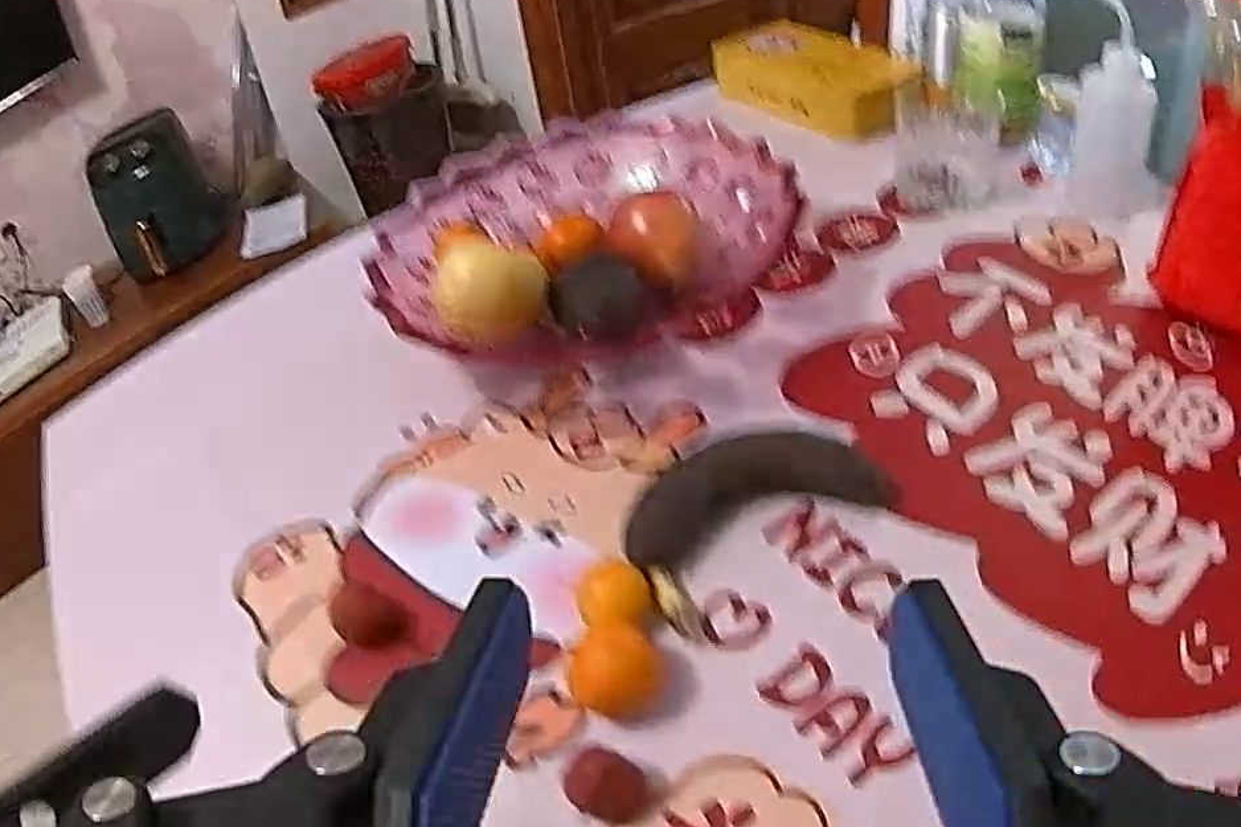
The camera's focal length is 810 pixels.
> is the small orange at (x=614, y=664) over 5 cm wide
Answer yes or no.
no
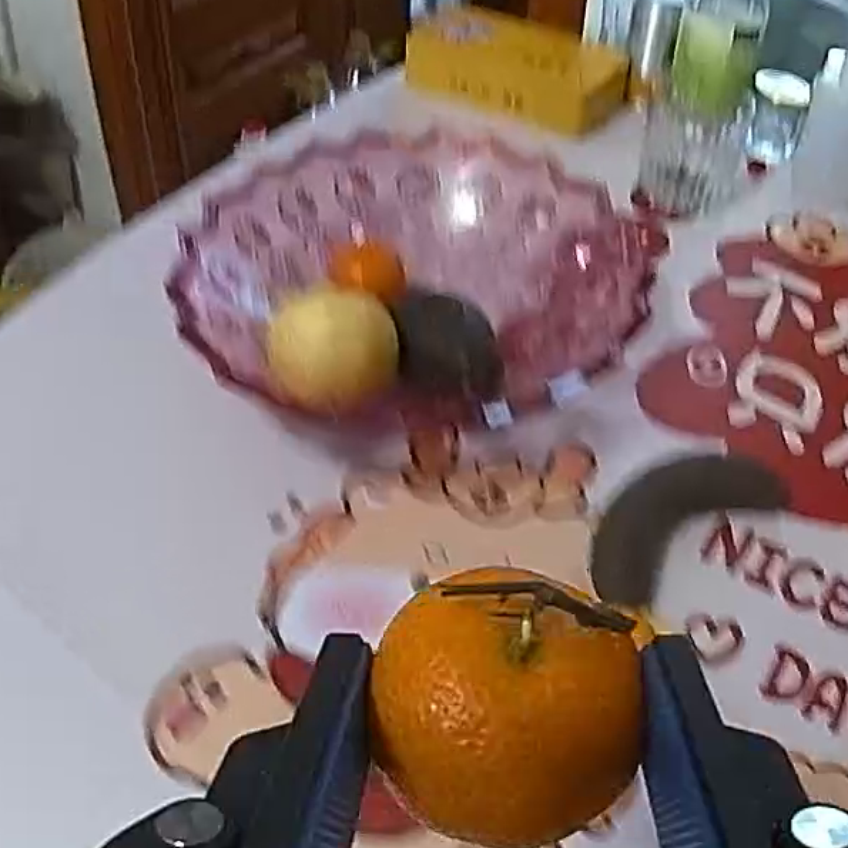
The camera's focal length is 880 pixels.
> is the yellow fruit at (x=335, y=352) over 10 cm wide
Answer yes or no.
no
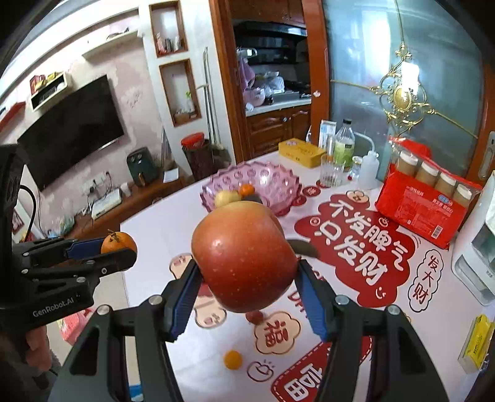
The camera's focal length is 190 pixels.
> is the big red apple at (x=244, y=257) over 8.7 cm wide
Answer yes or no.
no
